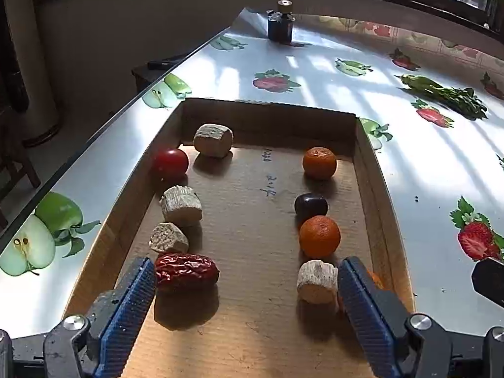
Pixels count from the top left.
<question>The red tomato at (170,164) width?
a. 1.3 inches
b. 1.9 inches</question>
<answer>a</answer>
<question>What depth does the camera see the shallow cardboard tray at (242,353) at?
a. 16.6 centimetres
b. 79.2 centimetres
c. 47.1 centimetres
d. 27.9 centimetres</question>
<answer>a</answer>
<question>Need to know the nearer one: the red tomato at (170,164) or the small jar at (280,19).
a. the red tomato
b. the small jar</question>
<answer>a</answer>
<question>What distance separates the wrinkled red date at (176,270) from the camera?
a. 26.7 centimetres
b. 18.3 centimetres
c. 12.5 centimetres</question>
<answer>b</answer>
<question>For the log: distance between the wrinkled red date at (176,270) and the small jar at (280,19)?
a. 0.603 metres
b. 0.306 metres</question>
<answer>a</answer>
